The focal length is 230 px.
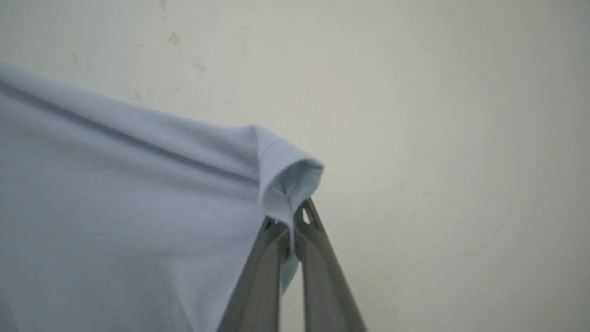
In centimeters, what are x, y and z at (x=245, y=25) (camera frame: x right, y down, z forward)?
(-6.7, -19.4, 31.1)

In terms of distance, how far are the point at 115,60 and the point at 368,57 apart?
0.390 metres

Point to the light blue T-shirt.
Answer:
(115, 184)

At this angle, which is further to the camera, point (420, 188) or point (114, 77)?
point (114, 77)

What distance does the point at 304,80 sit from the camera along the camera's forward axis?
312mm

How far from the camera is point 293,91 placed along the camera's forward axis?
0.318m

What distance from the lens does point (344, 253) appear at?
1.099 ft

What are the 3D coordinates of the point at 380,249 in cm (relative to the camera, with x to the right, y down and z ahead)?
(12.5, 12.1, 32.6)

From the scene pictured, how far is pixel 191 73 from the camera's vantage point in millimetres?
340

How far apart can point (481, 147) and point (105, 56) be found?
577mm

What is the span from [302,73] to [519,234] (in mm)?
375

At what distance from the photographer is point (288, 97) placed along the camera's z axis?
32.1cm

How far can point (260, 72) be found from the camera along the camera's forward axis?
0.322 metres

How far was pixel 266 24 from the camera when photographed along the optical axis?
307mm

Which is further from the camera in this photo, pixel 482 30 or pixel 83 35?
pixel 83 35

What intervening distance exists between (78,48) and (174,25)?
7.49 inches

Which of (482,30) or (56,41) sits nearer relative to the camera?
(482,30)

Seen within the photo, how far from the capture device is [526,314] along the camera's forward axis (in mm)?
315
